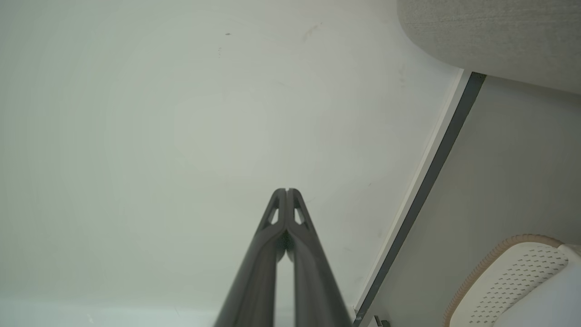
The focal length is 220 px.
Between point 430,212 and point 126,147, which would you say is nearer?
point 126,147

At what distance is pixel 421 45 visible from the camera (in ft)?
1.04

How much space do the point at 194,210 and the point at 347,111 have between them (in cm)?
51.6

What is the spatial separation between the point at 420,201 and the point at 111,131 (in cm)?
88.5

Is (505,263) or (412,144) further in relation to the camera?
(412,144)

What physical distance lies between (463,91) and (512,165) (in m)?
0.20

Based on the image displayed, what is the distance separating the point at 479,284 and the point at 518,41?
0.38 meters

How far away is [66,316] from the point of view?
92.7 cm

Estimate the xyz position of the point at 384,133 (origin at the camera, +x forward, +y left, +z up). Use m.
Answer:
(0.571, -0.246, 0.122)

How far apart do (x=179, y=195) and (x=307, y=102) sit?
0.44 m

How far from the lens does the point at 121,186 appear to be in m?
0.60

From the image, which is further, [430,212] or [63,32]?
[430,212]

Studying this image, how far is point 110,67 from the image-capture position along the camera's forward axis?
1.479ft

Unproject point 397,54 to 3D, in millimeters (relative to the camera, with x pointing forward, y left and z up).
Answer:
(476, -236, 275)

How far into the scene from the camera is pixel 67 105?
0.48m

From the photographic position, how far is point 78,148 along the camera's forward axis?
535mm

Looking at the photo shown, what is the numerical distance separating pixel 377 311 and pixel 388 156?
2.348 ft

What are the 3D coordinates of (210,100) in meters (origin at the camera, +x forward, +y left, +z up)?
(0.503, 0.180, 0.182)

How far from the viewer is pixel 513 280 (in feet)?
1.16

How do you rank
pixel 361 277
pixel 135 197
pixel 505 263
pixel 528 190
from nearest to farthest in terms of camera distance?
pixel 505 263 < pixel 528 190 < pixel 135 197 < pixel 361 277

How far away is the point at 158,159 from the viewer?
0.57 metres

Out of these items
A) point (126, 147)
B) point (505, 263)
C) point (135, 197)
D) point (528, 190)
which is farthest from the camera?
point (135, 197)

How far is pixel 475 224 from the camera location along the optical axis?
51.7 centimetres
